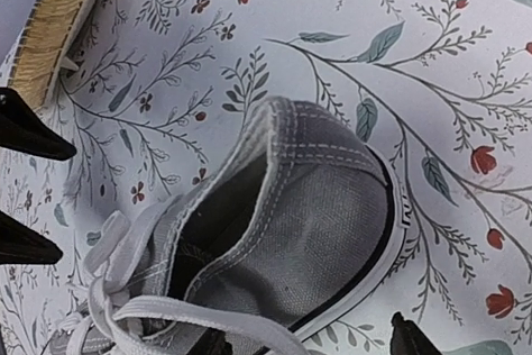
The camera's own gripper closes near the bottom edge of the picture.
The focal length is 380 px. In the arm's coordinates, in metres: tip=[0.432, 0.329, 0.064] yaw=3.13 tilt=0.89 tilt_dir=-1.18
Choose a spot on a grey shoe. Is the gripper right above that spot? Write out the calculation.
Grey shoe: pixel (260, 256)
Going straight down, the gripper lands at: (372, 319)
Error right in the picture ≈ -0.022 m
Error up in the picture ≈ 0.025 m
Picture right, in the arm's axes = (cos(yaw), sin(yaw)) = (cos(3.13), sin(3.13)) = (-1.000, 0.012)
Picture up, in the arm's axes = (-sin(yaw), cos(yaw)) = (-0.012, -1.000)
Move = error right * picture right + error up * picture up = -0.022 * (-1.000, 0.012) + 0.025 * (-0.012, -1.000) = (0.022, -0.025) m
New position = tip + move = (0.432, 0.329) + (0.022, -0.025) = (0.454, 0.304) m
Distance to move = sqrt(0.022^2 + (-0.025)^2) = 0.033 m
Lined up (within 0.02 m)? 0.033 >= 0.02, so no
